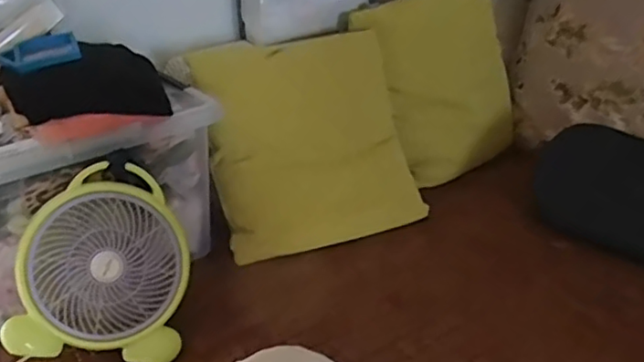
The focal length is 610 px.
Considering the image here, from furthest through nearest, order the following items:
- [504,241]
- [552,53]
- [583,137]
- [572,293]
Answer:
[552,53]
[583,137]
[504,241]
[572,293]

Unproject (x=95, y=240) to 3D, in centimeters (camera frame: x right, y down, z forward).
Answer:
(-29.1, 7.6, 77.2)

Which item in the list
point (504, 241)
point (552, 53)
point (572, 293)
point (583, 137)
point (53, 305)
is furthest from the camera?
point (552, 53)

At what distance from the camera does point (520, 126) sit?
4.867ft

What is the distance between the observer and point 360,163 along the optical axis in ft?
3.91

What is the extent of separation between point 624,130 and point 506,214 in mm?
368

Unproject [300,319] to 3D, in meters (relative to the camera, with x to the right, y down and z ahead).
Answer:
(-0.032, 0.202, 0.888)

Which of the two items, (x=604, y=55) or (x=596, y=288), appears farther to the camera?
(x=604, y=55)

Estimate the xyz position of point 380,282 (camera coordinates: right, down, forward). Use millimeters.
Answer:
(94, 163, 990)

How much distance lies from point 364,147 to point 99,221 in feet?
1.91

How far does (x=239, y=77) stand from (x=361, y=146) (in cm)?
27.4

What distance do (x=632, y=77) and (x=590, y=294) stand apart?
53.7 centimetres

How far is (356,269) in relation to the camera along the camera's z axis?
3.330ft

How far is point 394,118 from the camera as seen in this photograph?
1252 millimetres

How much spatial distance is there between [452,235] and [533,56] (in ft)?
1.88

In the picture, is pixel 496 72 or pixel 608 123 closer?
pixel 608 123

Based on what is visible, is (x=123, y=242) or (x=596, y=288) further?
(x=596, y=288)

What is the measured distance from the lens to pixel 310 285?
95.5cm

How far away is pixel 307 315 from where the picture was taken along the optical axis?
2.946 feet

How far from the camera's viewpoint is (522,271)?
103.9cm

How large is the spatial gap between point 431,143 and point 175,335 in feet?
2.24

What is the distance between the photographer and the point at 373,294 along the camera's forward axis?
3.136 ft

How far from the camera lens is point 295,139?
1152 millimetres
